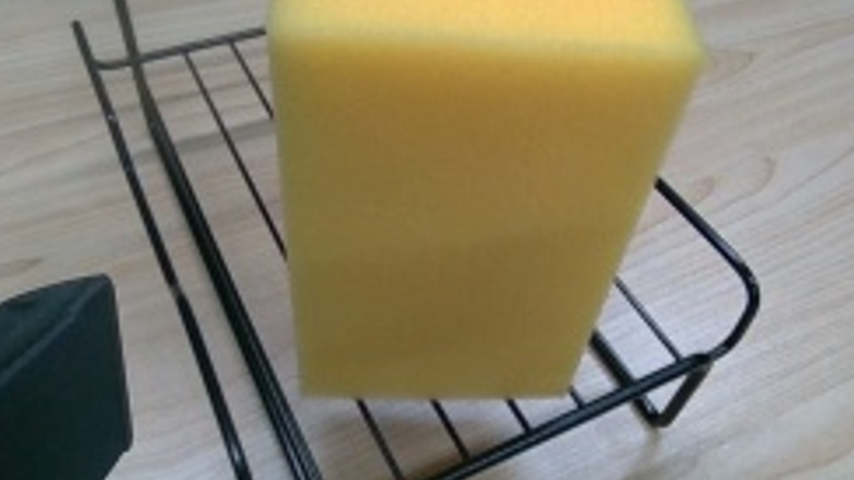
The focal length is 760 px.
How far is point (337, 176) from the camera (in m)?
0.135
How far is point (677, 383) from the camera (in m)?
0.245
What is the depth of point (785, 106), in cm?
34.5
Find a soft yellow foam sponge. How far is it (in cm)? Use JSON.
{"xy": [484, 61], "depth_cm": 11.9}
